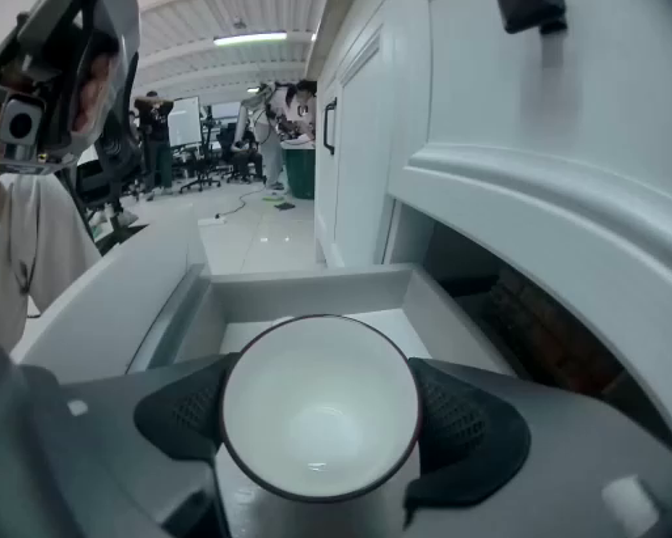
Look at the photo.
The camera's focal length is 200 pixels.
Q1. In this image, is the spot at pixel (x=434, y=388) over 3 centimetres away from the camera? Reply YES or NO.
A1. YES.

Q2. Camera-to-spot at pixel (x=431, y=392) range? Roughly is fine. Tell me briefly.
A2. Close to 7 centimetres.

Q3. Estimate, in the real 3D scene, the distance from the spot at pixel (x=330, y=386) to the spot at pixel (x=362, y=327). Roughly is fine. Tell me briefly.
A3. approx 3 centimetres

